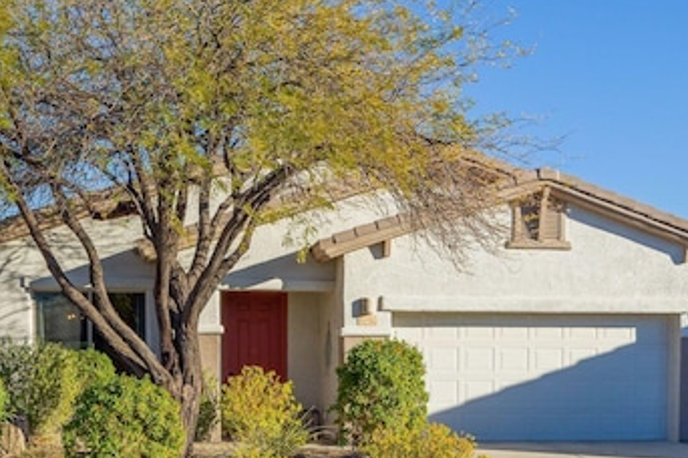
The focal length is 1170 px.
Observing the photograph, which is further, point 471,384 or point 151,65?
point 471,384

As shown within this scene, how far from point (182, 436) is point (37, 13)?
15.0ft

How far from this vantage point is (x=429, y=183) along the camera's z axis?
13.7 metres

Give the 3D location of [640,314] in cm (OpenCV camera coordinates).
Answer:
(469, 135, 1858)

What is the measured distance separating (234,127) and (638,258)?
861 centimetres

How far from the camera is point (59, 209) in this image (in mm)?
13459

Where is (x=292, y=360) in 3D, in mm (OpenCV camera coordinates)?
(-847, 2174, 19311)

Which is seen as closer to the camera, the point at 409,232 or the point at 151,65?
the point at 151,65

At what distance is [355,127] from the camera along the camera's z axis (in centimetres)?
1197

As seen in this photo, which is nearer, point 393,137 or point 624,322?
point 393,137

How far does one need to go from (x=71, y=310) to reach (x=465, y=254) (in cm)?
623

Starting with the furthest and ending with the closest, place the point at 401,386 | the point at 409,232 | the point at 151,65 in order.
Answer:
1. the point at 409,232
2. the point at 401,386
3. the point at 151,65

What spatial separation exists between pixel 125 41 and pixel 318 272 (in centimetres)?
727

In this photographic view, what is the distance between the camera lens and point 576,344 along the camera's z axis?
18502 millimetres

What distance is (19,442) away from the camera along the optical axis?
14.5 meters

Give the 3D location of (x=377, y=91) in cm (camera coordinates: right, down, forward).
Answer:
(34, -143, 1216)

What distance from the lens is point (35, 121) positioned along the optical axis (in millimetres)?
12197

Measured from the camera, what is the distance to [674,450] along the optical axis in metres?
17.3

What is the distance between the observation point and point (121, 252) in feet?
59.7

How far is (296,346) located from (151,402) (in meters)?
7.64

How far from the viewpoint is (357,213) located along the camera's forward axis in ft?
61.7

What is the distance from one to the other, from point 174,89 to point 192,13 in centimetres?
85

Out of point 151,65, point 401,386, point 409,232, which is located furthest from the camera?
point 409,232
